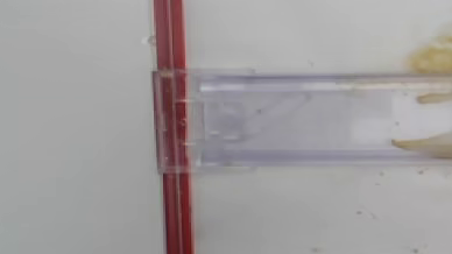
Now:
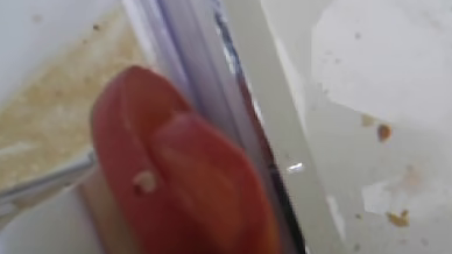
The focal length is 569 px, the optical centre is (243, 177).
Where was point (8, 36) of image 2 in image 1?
out of view
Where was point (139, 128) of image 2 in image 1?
out of view
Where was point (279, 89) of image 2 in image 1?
out of view
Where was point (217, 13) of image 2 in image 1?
out of view
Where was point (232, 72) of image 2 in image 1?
out of view
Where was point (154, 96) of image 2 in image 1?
out of view
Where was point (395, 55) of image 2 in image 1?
out of view
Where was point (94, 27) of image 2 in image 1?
out of view
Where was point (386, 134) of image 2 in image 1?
out of view
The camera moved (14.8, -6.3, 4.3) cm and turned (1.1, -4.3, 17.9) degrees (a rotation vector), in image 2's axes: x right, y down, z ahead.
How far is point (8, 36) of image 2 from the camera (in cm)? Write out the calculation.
Same point in image 1: out of view, so can't triangulate
Depth: about 14.8 cm
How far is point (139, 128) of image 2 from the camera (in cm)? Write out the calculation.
Same point in image 1: out of view, so can't triangulate
Depth: about 11.1 cm
